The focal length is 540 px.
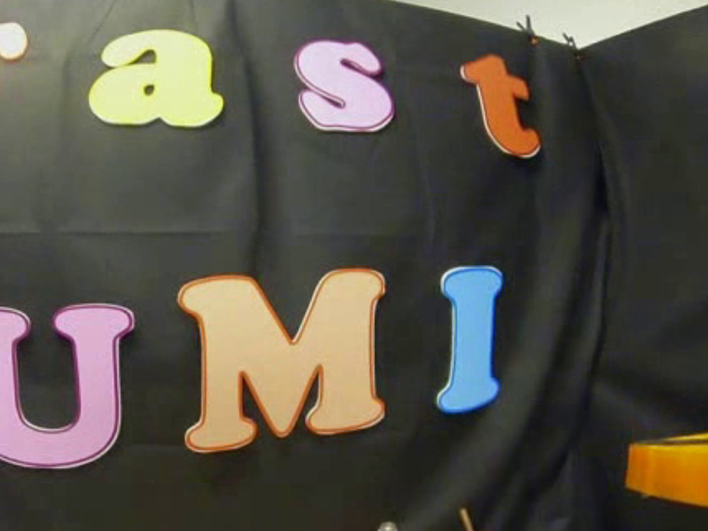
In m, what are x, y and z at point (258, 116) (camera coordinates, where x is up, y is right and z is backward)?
(0.286, -0.144, -0.853)

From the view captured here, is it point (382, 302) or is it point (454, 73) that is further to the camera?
point (454, 73)

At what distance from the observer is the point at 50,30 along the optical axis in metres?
0.735

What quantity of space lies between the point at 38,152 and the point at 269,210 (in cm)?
38.0

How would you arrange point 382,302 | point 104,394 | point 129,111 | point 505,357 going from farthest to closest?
1. point 505,357
2. point 382,302
3. point 129,111
4. point 104,394

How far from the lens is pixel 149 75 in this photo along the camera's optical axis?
78.9 cm

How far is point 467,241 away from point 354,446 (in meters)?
0.460

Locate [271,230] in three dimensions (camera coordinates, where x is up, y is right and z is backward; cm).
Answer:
(6.3, -12.8, -82.6)

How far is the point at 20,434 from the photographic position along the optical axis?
2.011ft

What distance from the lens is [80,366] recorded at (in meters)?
0.663

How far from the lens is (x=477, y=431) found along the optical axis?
0.968 metres

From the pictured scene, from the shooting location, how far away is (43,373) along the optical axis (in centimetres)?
64.5

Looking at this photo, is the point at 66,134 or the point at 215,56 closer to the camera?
the point at 66,134

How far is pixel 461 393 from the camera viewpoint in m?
0.942

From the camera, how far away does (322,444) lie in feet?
2.678

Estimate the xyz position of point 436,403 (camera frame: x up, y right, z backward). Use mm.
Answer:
(-267, 161, -919)

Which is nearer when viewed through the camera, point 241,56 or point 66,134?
point 66,134

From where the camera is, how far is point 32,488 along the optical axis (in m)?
0.609

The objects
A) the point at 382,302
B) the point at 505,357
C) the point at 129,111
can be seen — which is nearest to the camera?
the point at 129,111

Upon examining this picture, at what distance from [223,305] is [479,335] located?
48.7 centimetres

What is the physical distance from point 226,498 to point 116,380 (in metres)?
0.282

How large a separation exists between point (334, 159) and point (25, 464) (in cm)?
74.9

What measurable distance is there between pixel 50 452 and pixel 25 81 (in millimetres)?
692
